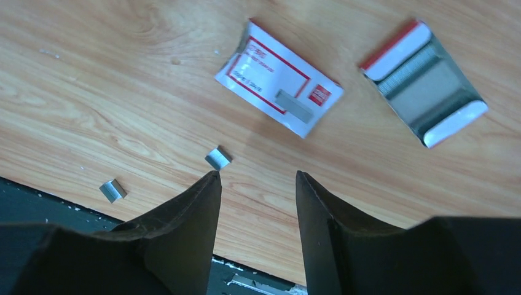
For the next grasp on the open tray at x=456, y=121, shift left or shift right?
right
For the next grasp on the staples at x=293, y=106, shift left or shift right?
right
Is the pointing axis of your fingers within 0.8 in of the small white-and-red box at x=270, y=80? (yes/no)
no
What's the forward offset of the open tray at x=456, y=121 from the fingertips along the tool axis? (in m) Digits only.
0.030
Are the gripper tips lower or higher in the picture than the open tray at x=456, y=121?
lower
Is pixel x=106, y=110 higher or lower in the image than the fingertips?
higher
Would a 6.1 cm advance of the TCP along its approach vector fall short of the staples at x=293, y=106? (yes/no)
no
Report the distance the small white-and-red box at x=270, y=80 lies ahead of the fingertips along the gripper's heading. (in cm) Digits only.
4.6
